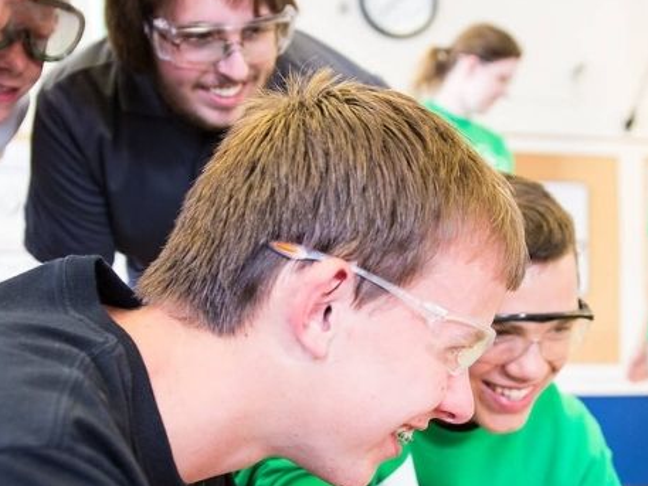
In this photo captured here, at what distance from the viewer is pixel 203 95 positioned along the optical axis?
1.70 metres

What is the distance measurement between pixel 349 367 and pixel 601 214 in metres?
4.62

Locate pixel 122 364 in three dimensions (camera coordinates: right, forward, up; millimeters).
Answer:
(-135, 728, -83)

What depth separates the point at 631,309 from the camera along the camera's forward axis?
521 centimetres

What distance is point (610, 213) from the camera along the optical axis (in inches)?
207

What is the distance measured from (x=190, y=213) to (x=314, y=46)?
1159 mm

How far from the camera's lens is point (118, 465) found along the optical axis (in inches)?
25.6

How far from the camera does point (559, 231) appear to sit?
1440 mm

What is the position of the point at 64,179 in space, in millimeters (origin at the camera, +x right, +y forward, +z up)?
(-430, 1830, 104)

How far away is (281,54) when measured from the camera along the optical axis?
5.98 feet

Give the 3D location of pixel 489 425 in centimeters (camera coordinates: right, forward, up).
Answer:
(22, 141, -25)

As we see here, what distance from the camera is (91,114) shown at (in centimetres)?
180

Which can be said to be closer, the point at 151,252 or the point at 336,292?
the point at 336,292

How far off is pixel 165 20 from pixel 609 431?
403 cm

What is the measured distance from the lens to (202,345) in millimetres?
821

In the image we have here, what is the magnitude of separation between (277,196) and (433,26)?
4479 mm

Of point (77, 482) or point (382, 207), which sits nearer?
point (77, 482)

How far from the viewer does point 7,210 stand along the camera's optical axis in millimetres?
4774

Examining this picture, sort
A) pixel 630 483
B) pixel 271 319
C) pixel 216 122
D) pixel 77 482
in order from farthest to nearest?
pixel 630 483
pixel 216 122
pixel 271 319
pixel 77 482

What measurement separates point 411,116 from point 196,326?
255 millimetres

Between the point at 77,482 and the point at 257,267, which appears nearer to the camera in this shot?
the point at 77,482

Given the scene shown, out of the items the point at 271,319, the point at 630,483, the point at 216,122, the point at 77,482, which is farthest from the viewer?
the point at 630,483

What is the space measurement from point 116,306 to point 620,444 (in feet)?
15.1
